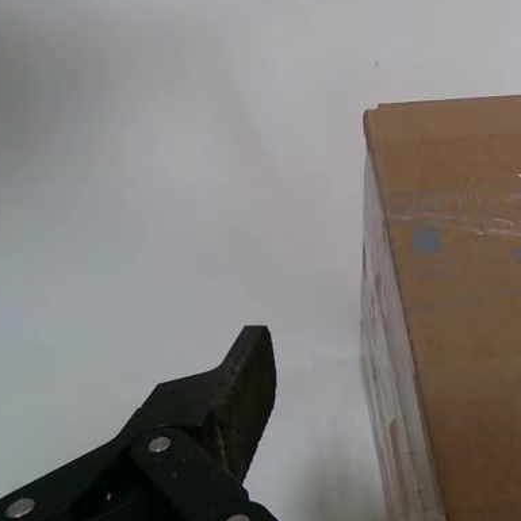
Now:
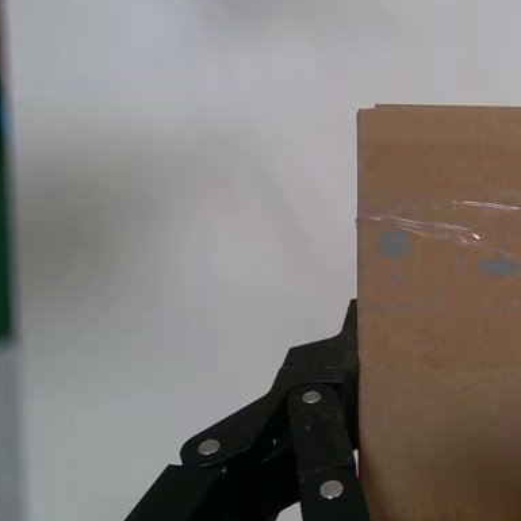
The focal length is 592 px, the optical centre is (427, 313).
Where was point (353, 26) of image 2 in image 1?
out of view
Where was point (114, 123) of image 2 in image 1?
out of view
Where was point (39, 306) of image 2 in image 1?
out of view
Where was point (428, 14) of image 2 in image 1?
out of view
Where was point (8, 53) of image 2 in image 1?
out of view
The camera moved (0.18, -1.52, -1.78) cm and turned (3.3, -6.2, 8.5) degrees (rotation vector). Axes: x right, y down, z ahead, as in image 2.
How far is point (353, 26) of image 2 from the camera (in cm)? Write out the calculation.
In image 1: out of view, so can't triangulate
Depth by eye ≈ 54.3 cm
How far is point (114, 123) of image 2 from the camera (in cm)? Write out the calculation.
In image 1: out of view, so can't triangulate
Depth by eye ≈ 52.8 cm
